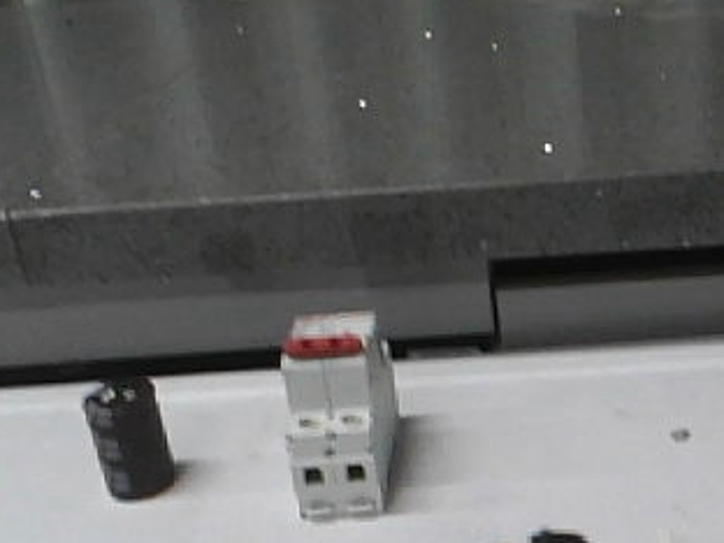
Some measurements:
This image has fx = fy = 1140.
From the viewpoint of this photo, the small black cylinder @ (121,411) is 48.5 centimetres away.
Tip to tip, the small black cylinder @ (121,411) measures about 5.2 centimetres.
